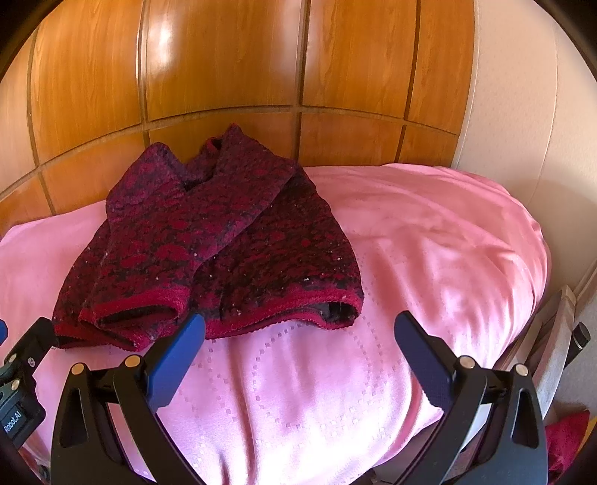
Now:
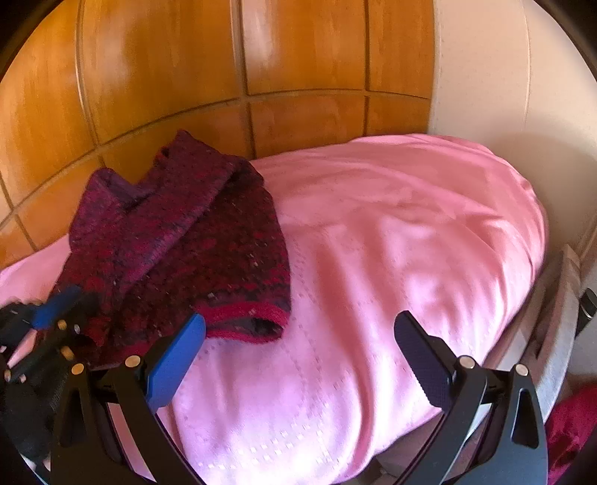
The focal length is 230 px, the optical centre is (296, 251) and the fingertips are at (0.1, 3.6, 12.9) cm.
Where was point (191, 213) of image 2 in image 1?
[259, 205]
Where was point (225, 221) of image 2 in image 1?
[290, 218]
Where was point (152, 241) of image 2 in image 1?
[224, 224]
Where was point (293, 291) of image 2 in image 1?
[362, 287]
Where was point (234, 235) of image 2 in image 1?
[305, 233]
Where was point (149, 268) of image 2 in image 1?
[220, 250]
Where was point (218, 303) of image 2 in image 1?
[311, 287]
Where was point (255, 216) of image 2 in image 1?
[322, 219]
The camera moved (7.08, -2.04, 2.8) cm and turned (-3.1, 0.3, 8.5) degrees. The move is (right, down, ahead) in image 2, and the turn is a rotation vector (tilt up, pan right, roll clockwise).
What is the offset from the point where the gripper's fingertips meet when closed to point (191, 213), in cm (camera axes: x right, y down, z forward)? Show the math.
In image 1: (259, 205)
Lens distortion: too large to triangulate
Estimated depth ≈ 25.7 cm
Right of the camera ≈ -12.7 cm
Down from the camera ≈ -4.6 cm
From the fingertips = (right, down, depth) - fingertips = (-12.7, -4.6, 25.7) - (0.1, 3.6, 12.9) = (-12.8, -8.2, 12.8) cm
Between the fingers? no
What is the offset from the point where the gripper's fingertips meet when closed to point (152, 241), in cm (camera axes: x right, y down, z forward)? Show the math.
In image 1: (224, 224)
Lens distortion: too large to triangulate
Estimated depth ≈ 21.5 cm
Right of the camera ≈ -15.6 cm
Down from the camera ≈ -1.1 cm
From the fingertips = (right, down, depth) - fingertips = (-15.6, -1.1, 21.5) - (0.1, 3.6, 12.9) = (-15.7, -4.7, 8.6) cm
Between the fingers? no
